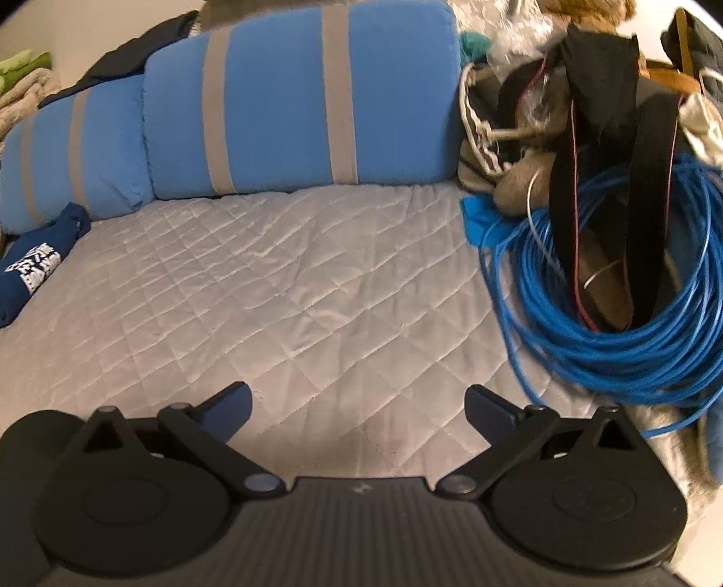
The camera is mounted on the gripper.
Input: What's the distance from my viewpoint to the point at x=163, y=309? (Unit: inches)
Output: 14.2
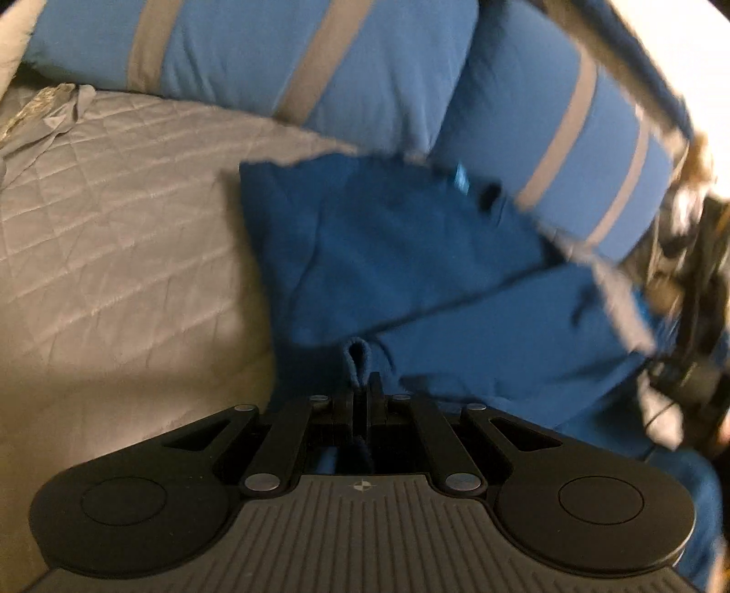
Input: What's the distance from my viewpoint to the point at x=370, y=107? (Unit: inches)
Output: 14.1
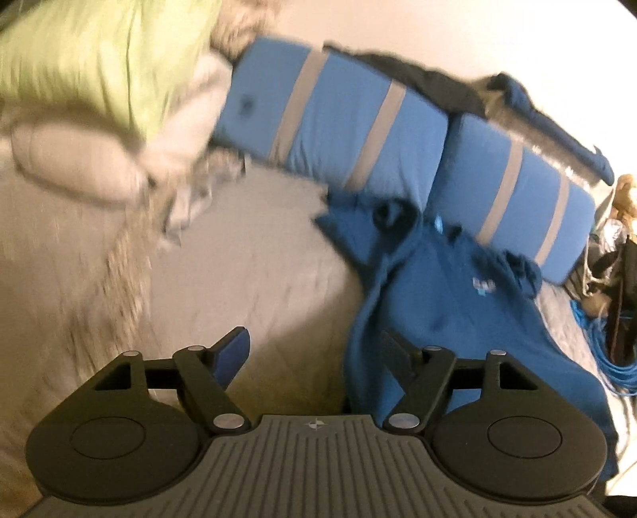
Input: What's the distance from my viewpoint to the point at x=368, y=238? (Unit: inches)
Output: 21.0
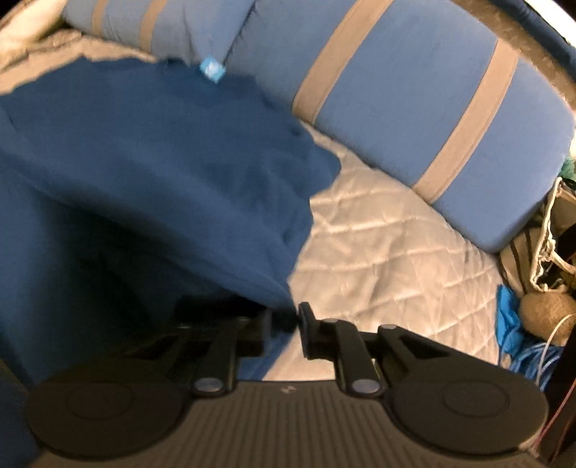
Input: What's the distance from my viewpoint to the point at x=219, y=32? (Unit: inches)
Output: 13.6
